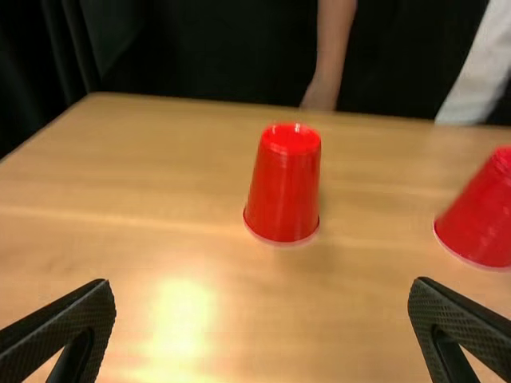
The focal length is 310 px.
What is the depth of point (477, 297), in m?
0.31
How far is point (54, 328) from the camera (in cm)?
6.2
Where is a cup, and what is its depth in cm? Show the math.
Location: (281, 213)
Edge pixels: (280, 242), (283, 123)
Apparent span = √((283 − 280)² + (242 − 123)²) = 119 px
True span ≈ 13.1 cm
Distance from the camera = focal length × true span / apparent span = 310 × 13.1 / 119 = 34.1 cm
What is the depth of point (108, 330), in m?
0.08
